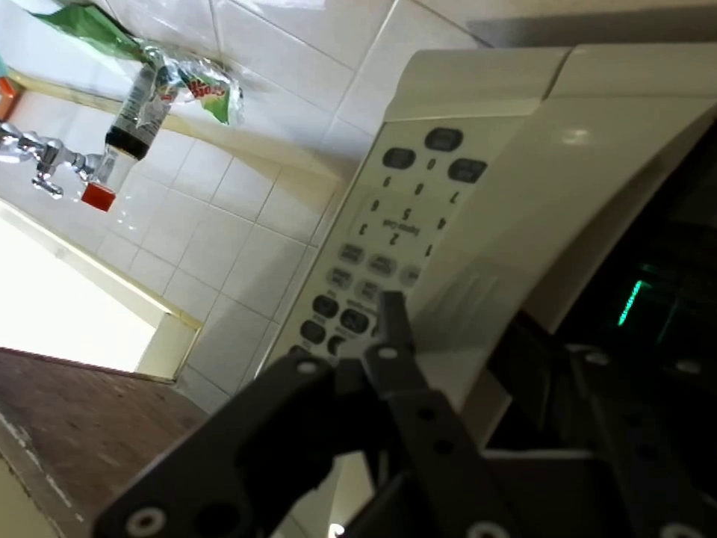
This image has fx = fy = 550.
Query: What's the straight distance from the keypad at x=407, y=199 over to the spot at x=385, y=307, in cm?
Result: 8.4 cm.
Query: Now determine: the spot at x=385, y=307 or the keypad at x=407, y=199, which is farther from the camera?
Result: The keypad at x=407, y=199.
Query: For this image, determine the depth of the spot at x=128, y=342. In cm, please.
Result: 89.9 cm.
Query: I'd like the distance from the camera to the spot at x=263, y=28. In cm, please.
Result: 37.1 cm.
